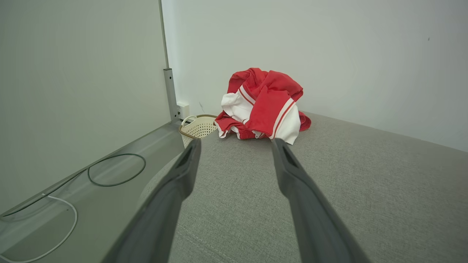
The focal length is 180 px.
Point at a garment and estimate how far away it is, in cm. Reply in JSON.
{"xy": [261, 106], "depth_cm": 32.2}
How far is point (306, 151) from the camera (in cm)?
33.2
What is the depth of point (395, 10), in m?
0.46
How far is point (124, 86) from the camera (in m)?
0.69
